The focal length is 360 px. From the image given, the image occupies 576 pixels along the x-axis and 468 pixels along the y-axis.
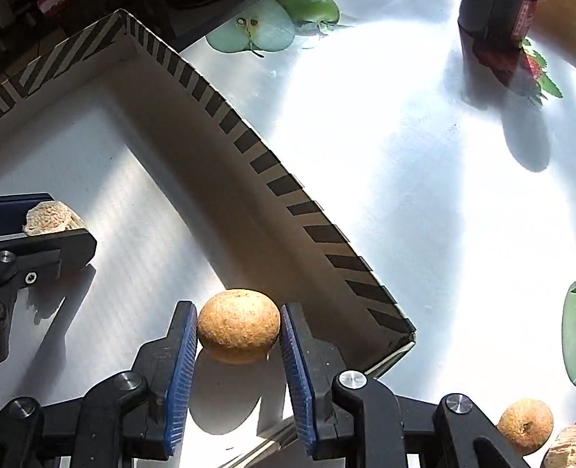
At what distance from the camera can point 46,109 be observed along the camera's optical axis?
0.175m

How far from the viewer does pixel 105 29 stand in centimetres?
16.4

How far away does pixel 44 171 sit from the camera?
0.161m

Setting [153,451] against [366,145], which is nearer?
[153,451]

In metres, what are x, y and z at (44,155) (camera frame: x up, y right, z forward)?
(0.045, -0.137, 0.165)

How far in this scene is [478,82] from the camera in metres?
0.188

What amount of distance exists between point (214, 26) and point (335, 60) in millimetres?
83

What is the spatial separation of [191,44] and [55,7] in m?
1.169

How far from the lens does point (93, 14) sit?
1003 mm

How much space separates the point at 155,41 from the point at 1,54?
1557 millimetres

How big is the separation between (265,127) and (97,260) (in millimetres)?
106

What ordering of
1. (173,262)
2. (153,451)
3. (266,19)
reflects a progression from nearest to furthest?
1. (153,451)
2. (173,262)
3. (266,19)

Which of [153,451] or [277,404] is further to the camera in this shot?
[277,404]

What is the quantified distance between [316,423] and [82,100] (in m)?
0.209

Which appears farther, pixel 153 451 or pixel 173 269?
pixel 173 269

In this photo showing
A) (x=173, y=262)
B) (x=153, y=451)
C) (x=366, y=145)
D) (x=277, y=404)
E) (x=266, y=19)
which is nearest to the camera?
(x=153, y=451)

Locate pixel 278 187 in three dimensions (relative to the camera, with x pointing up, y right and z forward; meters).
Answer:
(0.017, -0.003, 0.128)

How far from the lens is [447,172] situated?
16.2 centimetres

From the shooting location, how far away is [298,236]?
0.131 m

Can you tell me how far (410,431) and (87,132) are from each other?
0.200 m

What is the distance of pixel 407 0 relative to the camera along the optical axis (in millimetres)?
221

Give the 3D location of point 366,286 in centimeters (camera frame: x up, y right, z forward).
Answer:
(-1.7, 2.5, 11.1)

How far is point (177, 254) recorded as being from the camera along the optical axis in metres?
0.145
